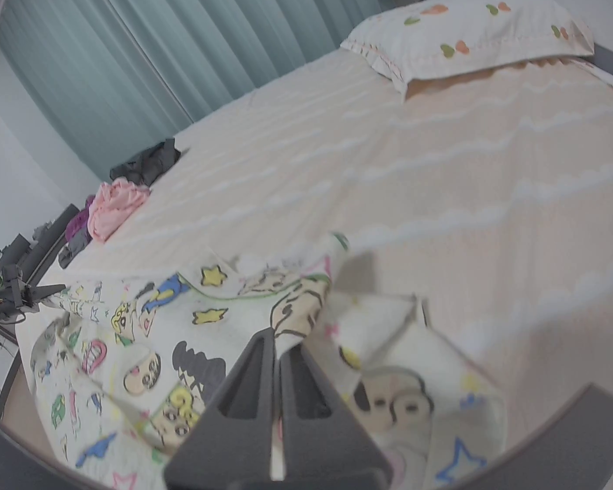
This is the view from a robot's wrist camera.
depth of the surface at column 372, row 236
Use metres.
0.160
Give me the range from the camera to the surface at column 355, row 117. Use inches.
11.3
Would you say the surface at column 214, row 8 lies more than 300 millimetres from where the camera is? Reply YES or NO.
YES
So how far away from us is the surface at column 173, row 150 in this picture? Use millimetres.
603
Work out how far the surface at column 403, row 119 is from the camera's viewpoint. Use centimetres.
23.7
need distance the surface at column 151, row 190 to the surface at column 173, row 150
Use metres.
0.171
